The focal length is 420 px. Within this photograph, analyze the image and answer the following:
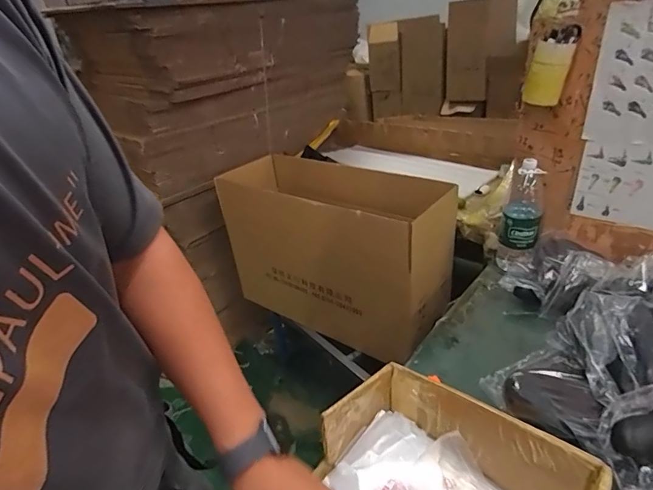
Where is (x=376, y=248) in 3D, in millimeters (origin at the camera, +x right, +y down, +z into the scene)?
(144, 11, 1198)

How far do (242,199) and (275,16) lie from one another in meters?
0.738

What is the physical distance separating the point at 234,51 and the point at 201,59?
0.517 feet

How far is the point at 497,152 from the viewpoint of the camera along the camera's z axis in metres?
1.668

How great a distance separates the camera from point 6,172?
21.8 centimetres

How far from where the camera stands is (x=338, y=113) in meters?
2.122

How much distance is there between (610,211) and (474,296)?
0.402 metres

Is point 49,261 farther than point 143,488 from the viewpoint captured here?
No

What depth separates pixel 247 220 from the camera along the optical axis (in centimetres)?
155.0

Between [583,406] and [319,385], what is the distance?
4.551ft

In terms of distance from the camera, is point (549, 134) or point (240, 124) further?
point (240, 124)

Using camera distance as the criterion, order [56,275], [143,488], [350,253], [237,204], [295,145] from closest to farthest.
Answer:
1. [56,275]
2. [143,488]
3. [350,253]
4. [237,204]
5. [295,145]

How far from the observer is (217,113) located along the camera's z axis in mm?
1661

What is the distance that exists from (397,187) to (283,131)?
0.736m

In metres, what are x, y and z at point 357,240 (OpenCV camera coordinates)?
(0.091, -0.014, 1.246)

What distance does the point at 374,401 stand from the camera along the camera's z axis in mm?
651

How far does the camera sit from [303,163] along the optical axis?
1.668 metres

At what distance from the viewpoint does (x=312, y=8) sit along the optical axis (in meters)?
1.673

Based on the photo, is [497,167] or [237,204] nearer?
[237,204]

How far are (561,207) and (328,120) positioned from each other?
1216 millimetres

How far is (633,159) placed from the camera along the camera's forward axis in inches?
39.03

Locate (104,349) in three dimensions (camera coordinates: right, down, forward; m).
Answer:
(-0.161, 0.076, 0.303)

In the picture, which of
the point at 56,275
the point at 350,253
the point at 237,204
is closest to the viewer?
the point at 56,275
